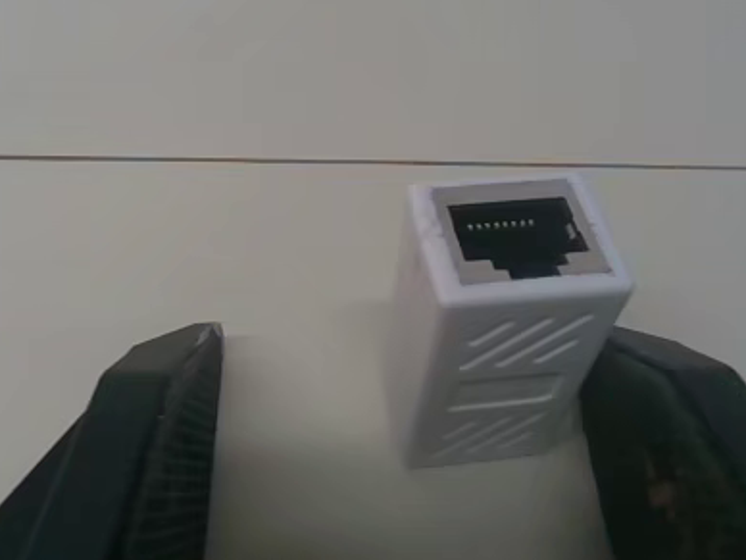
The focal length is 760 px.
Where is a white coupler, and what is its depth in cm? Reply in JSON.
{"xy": [512, 320], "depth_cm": 7.7}
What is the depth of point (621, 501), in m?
0.085
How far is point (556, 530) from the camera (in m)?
0.093
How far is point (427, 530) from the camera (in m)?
0.092
